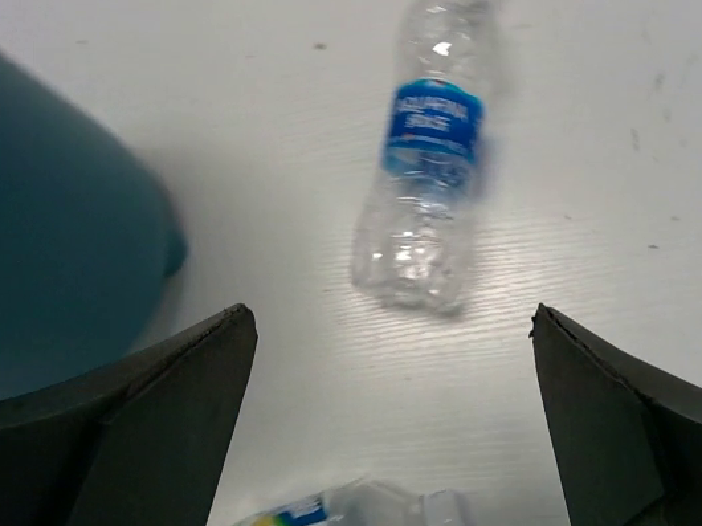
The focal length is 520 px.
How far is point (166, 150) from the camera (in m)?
0.38
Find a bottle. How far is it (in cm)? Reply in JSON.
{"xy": [412, 241], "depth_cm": 33.2}
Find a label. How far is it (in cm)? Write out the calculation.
Position in the image: (436, 118)
Endpoints: (426, 174), (444, 82)
Apparent size = √((444 − 426)² + (174 − 82)²) = 94 px
Actual size ≈ 5.1 cm
Distance from the camera = focal length × actual size ÷ apparent size = 520 × 5.1 ÷ 94 = 28.2 cm
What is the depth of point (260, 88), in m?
0.38
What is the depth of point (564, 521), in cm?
28.1
